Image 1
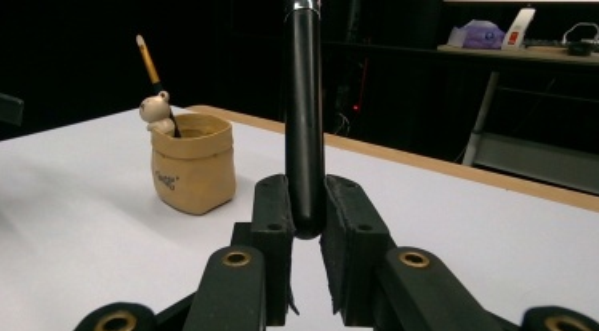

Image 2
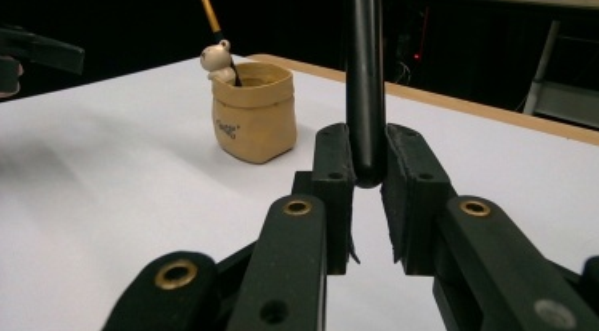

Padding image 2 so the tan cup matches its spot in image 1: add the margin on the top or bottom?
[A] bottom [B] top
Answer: [B]
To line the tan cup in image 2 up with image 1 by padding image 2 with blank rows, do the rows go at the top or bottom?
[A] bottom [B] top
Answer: [B]
